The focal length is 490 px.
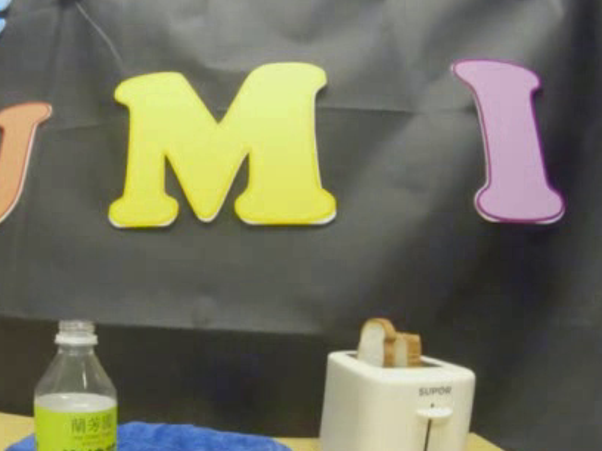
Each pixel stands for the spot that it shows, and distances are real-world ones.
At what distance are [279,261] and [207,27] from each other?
0.526 metres

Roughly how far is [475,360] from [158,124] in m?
0.647

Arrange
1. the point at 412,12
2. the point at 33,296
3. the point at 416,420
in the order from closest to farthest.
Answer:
the point at 416,420, the point at 33,296, the point at 412,12

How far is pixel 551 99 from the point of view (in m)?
0.697

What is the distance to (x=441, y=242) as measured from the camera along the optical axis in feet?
2.184

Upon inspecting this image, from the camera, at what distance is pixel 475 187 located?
2.203 feet

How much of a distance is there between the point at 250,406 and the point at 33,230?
496mm

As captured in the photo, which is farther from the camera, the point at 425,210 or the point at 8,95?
the point at 8,95

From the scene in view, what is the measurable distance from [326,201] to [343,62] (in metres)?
0.288

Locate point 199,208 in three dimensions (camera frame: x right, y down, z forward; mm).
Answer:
(-151, -30, 710)

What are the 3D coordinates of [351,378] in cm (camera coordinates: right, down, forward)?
(6.0, 17.9, 48.3)

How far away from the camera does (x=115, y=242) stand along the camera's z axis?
706 mm

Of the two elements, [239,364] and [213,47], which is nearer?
[239,364]

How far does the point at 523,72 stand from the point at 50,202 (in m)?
0.853

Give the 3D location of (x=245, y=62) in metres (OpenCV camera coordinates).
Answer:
(-0.078, -0.324, 0.786)

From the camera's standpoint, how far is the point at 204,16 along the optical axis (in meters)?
0.836

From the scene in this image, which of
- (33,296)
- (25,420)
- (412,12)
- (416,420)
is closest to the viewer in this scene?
(416,420)

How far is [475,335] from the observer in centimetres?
65.1

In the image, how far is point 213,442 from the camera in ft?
1.735

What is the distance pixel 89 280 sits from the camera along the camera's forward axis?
0.690m

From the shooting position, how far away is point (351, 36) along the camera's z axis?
0.794 metres

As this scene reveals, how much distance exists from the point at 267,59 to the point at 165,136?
0.236 m
